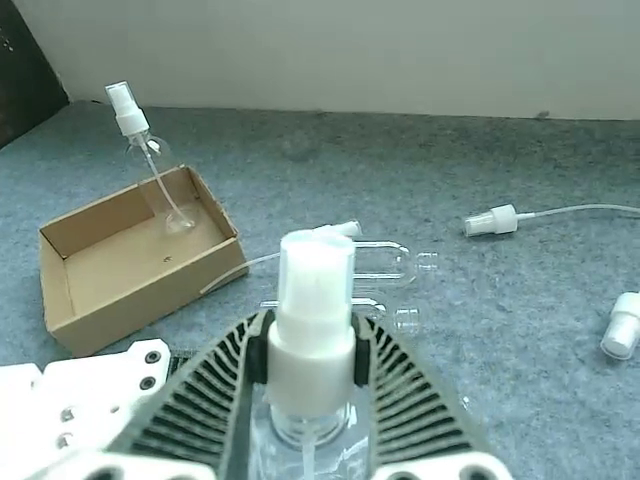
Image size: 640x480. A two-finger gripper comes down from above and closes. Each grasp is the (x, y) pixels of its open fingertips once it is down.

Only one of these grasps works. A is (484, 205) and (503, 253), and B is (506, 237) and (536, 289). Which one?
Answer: A

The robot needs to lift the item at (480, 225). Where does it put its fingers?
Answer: [[454, 233], [535, 208]]

